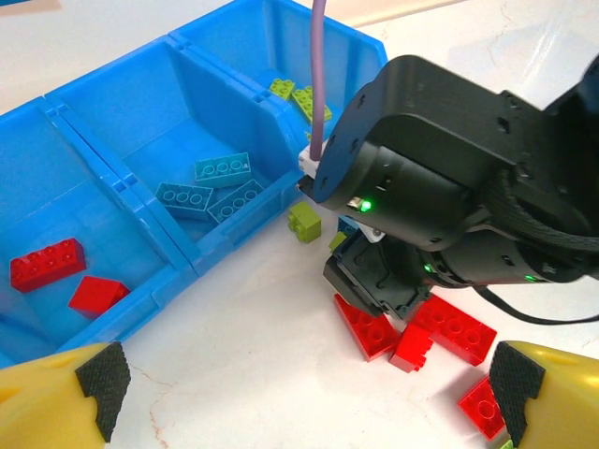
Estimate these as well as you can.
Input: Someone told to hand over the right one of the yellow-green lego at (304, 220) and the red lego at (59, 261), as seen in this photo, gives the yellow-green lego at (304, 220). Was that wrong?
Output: no
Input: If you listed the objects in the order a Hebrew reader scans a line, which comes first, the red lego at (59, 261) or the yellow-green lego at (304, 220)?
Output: the yellow-green lego
